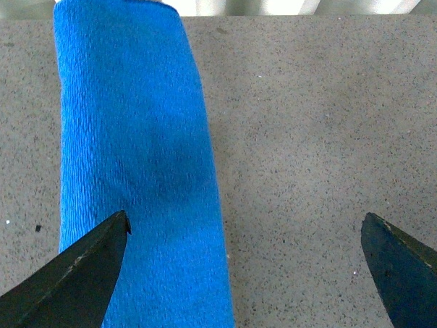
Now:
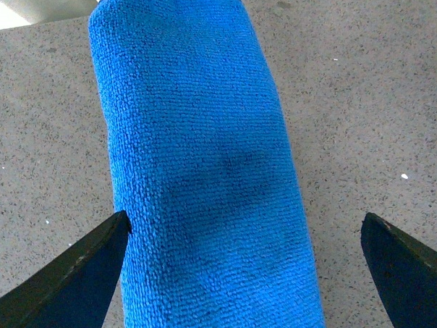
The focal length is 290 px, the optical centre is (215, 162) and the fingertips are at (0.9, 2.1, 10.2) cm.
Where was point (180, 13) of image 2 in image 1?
[129, 14]
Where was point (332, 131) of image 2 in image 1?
[254, 131]
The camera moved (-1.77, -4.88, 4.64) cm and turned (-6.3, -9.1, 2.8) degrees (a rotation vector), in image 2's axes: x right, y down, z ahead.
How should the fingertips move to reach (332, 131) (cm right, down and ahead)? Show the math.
Same point in image 1: (254, 131)
Lens distortion: small
Without the rotation = (254, 131) rotated by (6.3, 9.1, -2.8) degrees = (301, 93)
Disparity in y = 93 - 131 = -38 px
Pixels from centre = 93 - 162 = -69 px
Depth = (focal length * move down - pixels from centre * move ahead) / disparity = (290 * (-4.88) - (-69) * 4.64) / (-38) = (-1415.2 - (-320.16)) / (-38) = -1095.04 / (-38) = 28.8 cm
Right of the camera = (x - centre x) * depth / focal length = (332 - 215) * 28.8 / 290 = 11.6 cm
Down from the camera = (y - centre y) * depth / focal length = (131 - 162) * 28.8 / 290 = -3.1 cm
From the fingertips = (right, down, depth) - fingertips = (11.6, -3.1, 28.8) - (0.9, 2.1, 10.2) = (10.7, -5.2, 18.6) cm
Between the fingers? no
